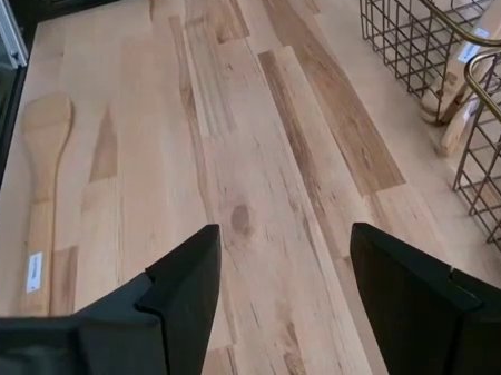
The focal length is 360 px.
The approach depth from the fingertips to the wooden spatula near (x=48, y=111) is about 342 millimeters.
For the fingers to line up with the wooden spatula near (x=48, y=111), the hand should shift 267 millimeters to the left.
